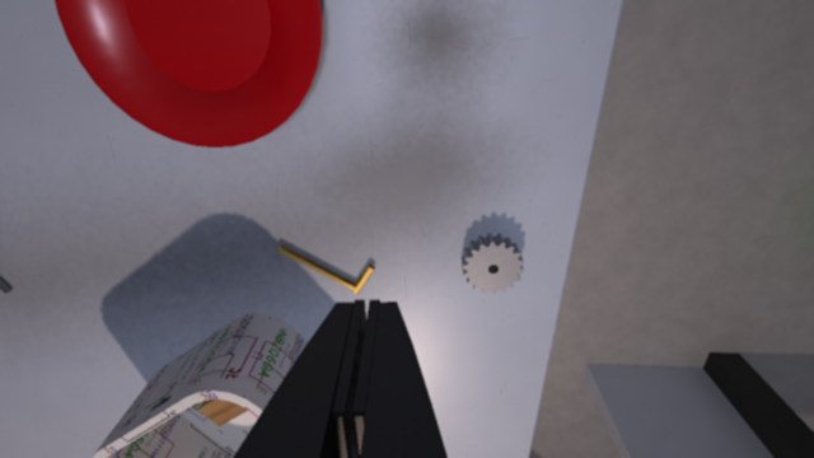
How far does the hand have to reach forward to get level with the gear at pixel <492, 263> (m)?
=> Approximately 0.205 m.
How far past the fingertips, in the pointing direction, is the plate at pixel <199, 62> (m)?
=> Approximately 0.223 m.
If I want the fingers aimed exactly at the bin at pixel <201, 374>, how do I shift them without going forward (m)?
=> 0.143 m left, 0.176 m down.
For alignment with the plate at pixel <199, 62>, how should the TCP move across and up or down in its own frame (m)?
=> 0.129 m left, 0.027 m up.
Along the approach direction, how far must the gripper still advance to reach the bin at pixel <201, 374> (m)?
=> Approximately 0.158 m.
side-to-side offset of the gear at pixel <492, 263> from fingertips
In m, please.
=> 0.067 m right.
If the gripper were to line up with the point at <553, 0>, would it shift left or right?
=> Right.
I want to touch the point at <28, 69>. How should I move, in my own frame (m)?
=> 0.246 m left, 0.023 m up, 0.229 m forward.
